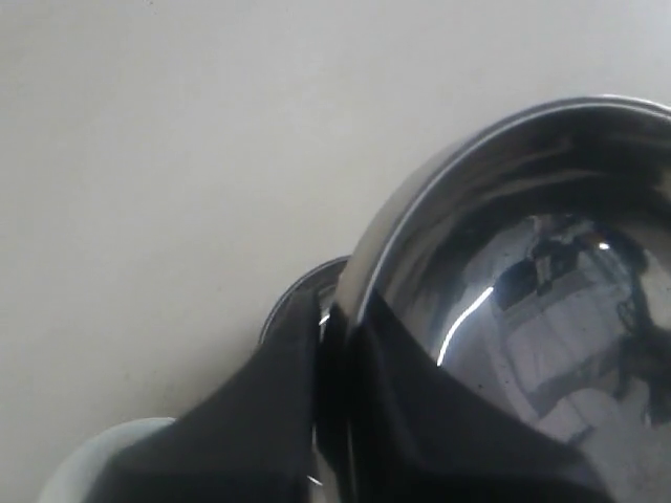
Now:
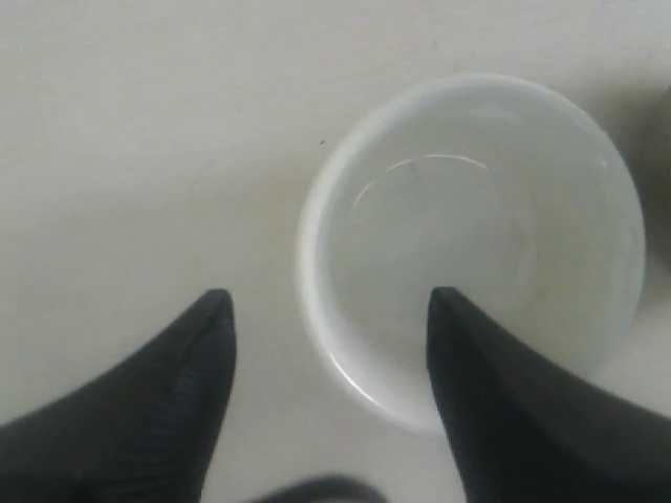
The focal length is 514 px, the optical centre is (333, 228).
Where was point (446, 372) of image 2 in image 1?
on the gripper
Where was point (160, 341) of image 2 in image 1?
on the gripper
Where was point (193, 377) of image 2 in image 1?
on the gripper
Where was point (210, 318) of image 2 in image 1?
on the gripper
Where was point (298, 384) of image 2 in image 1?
out of view
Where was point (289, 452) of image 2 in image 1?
out of view
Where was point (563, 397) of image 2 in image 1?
on the gripper
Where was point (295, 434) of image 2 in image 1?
out of view
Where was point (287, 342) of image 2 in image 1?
out of view
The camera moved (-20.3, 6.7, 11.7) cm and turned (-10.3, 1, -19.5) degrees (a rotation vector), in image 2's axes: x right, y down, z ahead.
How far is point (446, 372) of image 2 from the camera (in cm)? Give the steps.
Same point in image 1: it moves with the camera, so can't triangulate
Estimated depth ~ 10.4 cm
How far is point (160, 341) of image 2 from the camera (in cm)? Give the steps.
Same point in image 1: it moves with the camera, so can't triangulate
Estimated depth ~ 9.2 cm
